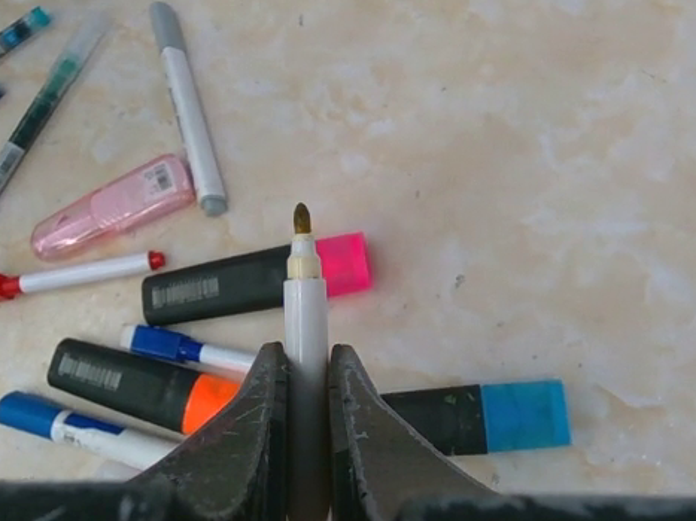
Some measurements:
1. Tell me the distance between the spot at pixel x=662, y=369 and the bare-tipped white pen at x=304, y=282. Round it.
19 centimetres.
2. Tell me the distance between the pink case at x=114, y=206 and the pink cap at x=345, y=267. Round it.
12 centimetres.
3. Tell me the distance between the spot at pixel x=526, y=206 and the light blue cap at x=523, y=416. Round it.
9 centimetres.
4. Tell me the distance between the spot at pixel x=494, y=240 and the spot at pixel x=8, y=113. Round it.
26 centimetres.
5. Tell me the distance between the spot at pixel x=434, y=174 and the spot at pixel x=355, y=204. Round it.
4 centimetres.
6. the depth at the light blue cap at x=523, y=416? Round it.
25 centimetres.
